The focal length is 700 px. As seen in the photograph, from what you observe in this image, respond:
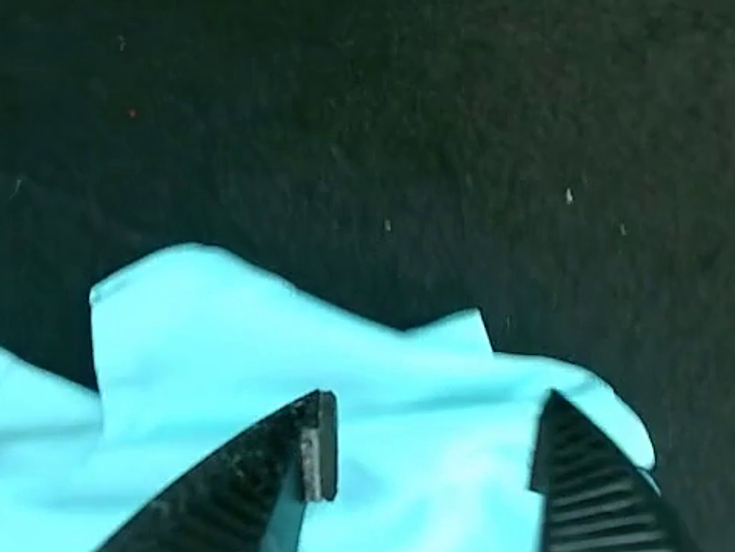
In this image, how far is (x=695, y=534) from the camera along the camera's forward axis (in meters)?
0.207

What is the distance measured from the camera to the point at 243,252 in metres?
0.190

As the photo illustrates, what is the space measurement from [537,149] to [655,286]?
0.163 ft

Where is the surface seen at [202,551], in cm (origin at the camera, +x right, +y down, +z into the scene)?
(-2.1, 3.5, 8.8)

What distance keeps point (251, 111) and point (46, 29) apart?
55 millimetres

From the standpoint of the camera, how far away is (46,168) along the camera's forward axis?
0.187 m

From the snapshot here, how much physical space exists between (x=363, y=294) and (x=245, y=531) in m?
0.104

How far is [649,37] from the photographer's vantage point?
0.172 m

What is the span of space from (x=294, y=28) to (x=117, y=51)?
4.5cm

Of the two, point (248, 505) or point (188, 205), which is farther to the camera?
point (188, 205)

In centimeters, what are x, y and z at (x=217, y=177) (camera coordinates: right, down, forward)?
(-4.0, -2.6, 18.5)

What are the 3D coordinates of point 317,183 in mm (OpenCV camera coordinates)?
(-13, -24, 184)

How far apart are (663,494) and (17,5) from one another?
0.220 metres

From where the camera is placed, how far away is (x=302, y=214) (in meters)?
0.187

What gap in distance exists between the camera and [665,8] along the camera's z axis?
6.72 inches

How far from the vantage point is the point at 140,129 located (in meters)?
0.183

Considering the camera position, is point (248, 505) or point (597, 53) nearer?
point (248, 505)

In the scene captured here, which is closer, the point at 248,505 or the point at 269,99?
the point at 248,505

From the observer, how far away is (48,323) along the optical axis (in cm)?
19.7

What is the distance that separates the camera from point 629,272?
0.618ft
